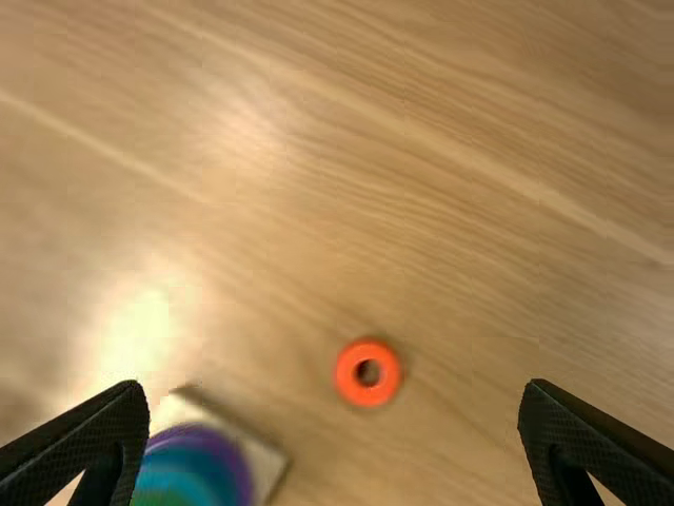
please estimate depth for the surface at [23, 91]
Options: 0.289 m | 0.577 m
0.289 m
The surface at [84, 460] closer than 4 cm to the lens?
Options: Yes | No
No
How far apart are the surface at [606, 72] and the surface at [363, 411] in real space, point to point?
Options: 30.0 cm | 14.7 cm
30.0 cm
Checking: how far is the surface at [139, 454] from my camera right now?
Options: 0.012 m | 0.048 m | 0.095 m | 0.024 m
0.095 m
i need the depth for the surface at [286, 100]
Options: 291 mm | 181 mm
291 mm
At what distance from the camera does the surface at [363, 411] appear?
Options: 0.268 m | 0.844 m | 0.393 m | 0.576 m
0.268 m
